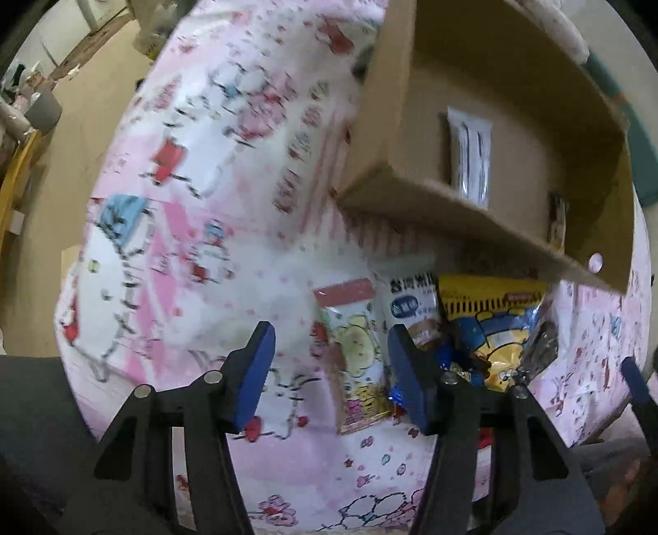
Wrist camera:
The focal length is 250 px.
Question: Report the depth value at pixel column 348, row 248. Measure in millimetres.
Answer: 161

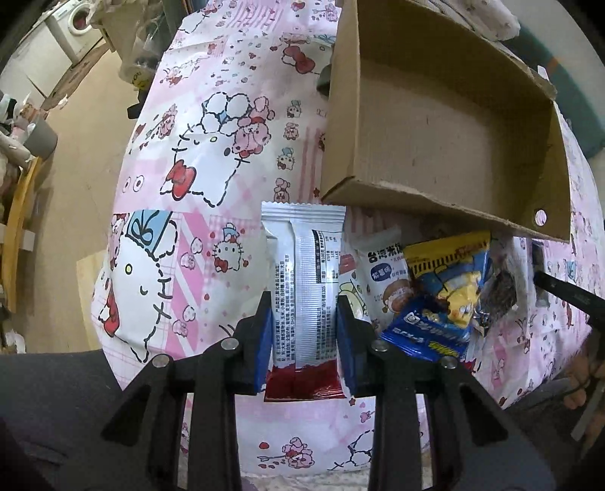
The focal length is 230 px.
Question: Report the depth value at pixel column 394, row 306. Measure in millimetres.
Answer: 170

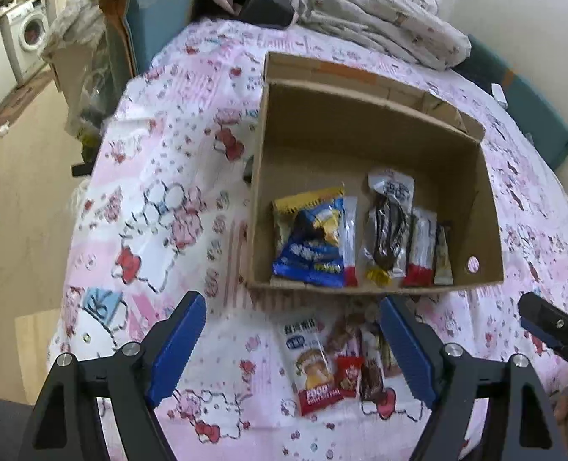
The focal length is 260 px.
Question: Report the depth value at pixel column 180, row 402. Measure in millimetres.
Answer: 187

